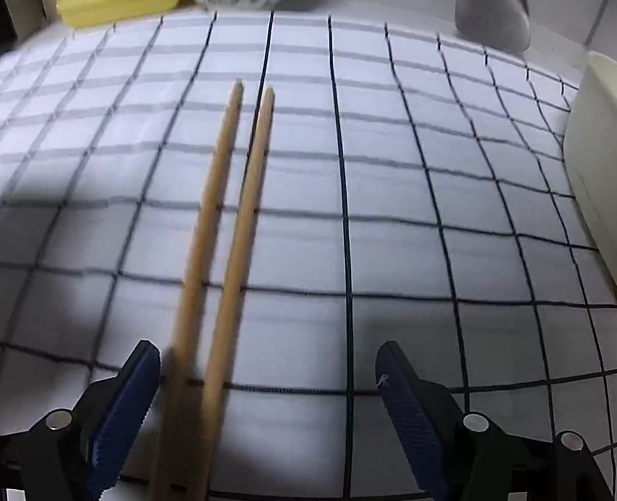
lens-to-point (134, 81) distance = 21.1 centimeters
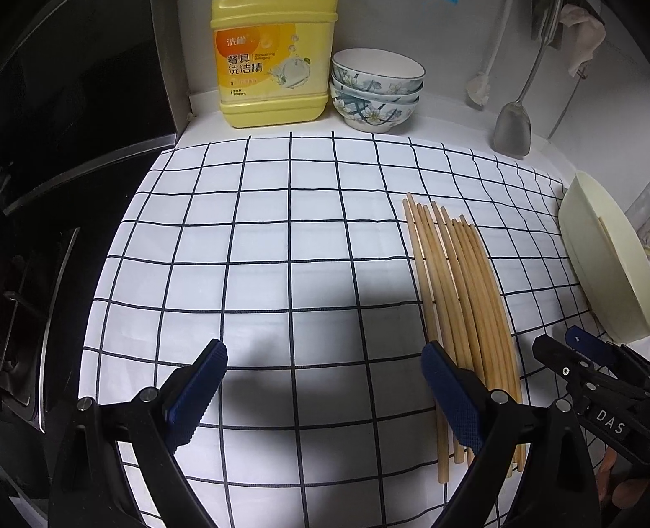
lens-to-point (183, 257) distance = 18.1 centimeters
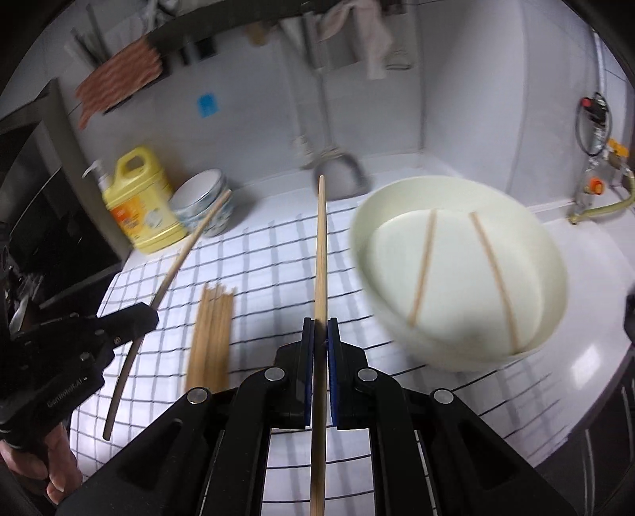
lens-to-point (235, 166) distance = 44.7 centimeters
